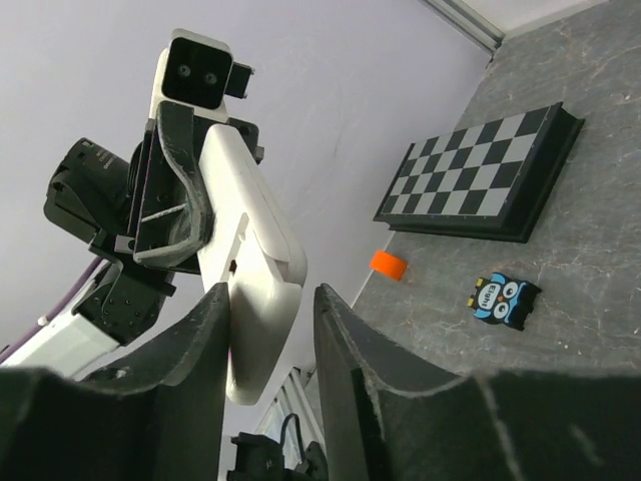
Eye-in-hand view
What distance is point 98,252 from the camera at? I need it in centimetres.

32.9

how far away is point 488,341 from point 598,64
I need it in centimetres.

35.2

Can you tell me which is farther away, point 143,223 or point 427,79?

point 427,79

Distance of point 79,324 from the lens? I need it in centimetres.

35.3

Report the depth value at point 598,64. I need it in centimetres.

54.0

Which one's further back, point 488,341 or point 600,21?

point 600,21

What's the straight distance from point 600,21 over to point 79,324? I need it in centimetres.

68.9

